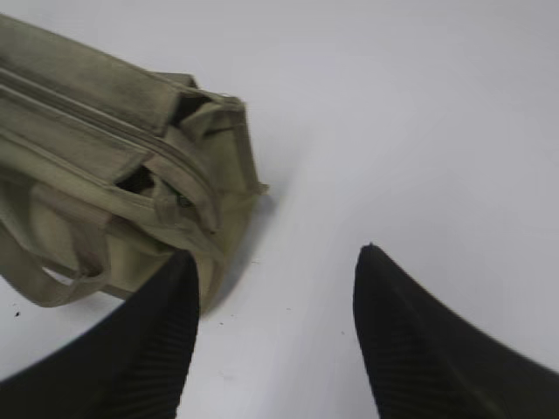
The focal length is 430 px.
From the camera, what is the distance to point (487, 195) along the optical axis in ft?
1.426

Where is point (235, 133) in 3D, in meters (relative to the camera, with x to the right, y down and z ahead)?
(-0.032, -0.041, 0.296)

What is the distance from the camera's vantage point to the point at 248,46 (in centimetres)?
52.6

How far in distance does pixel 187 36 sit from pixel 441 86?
1.021 ft

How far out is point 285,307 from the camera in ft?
1.247

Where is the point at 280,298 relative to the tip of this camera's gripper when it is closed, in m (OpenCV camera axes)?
(0.001, 0.068, 0.263)

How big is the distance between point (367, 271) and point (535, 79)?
510 mm

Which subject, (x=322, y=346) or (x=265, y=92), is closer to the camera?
(x=322, y=346)

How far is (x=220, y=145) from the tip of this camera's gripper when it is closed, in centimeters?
19.7

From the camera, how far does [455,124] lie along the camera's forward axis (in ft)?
1.569

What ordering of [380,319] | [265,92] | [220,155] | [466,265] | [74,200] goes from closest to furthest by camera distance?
[380,319] < [74,200] < [220,155] < [466,265] < [265,92]

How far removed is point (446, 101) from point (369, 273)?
44.0cm

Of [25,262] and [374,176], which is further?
[374,176]

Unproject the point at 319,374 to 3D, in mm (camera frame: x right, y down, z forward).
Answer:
(31, 149, 353)

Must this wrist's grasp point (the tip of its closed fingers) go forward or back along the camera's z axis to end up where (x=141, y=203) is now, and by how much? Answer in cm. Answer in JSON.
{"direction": "forward", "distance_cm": 12.2}

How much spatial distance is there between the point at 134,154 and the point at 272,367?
0.212 meters

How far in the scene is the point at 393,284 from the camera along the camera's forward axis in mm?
96

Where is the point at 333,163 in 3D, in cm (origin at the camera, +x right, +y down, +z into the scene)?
(5.5, -3.2, 45.4)

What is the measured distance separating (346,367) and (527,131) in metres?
0.325

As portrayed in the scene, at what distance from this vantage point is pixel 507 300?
0.383m

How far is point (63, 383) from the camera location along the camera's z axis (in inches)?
2.48

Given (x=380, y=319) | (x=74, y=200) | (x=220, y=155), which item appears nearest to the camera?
(x=380, y=319)

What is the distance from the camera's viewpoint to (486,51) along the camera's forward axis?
1.729 feet

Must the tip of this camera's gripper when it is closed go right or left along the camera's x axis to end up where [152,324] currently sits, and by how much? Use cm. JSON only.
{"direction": "left", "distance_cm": 2.4}

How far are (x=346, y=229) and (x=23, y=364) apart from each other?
30.3cm

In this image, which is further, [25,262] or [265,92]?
[265,92]

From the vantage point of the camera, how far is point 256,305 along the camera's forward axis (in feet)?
1.251
